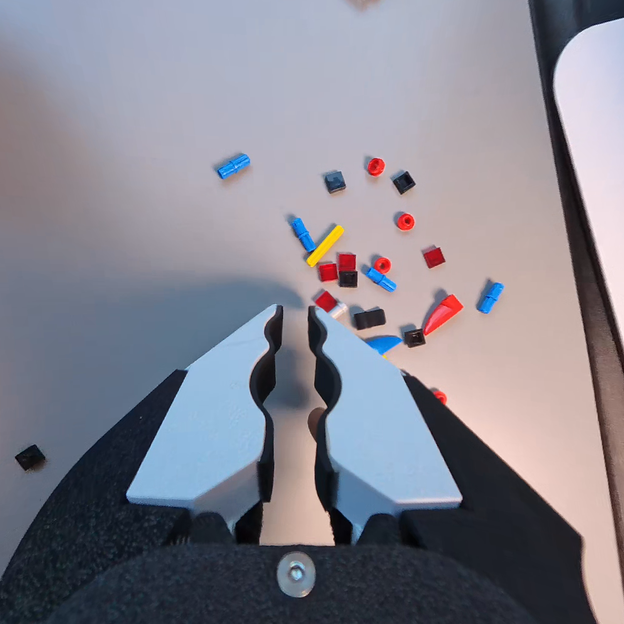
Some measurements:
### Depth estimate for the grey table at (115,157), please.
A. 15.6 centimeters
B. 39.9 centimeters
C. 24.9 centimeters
A

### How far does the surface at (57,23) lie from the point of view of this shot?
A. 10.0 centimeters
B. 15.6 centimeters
B

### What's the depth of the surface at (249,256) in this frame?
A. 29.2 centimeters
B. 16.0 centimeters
B

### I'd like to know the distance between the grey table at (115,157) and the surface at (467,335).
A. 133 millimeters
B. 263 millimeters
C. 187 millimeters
C

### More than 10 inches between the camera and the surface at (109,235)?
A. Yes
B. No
B

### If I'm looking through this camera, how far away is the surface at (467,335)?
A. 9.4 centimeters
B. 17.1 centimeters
B

